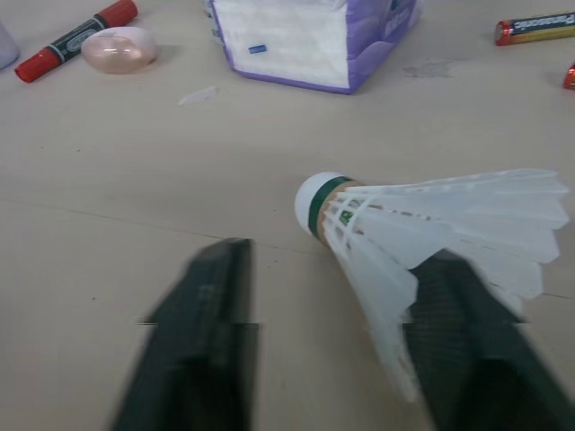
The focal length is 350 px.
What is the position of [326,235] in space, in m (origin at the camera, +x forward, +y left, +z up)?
(0.128, -0.013, -0.006)

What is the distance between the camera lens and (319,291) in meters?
0.11

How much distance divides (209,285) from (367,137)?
0.423 ft

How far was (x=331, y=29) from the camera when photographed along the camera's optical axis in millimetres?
180

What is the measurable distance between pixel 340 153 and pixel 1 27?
0.35 metres

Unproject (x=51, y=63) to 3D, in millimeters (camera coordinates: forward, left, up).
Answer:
(300, 206, 134)

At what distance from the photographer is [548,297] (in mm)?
104

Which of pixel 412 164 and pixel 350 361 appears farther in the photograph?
pixel 412 164

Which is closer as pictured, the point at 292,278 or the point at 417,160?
the point at 292,278

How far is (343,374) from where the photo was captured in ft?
0.29

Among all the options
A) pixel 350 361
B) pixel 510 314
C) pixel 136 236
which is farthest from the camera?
pixel 136 236

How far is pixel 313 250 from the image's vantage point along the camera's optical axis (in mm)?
129

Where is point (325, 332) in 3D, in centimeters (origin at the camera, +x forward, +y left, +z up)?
(10.0, -1.0, -3.3)

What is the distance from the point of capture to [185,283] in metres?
0.07

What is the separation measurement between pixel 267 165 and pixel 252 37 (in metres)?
0.09

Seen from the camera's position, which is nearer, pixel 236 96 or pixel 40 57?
pixel 236 96

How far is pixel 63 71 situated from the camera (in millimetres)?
301

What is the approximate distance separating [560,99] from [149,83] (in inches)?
10.05

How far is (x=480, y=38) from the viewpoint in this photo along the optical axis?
227 mm

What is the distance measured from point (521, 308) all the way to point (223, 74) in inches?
9.00

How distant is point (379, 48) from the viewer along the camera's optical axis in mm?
214

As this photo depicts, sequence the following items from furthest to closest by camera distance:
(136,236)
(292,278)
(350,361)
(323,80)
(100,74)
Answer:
(100,74) > (323,80) > (136,236) > (292,278) > (350,361)

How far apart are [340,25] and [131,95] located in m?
0.16
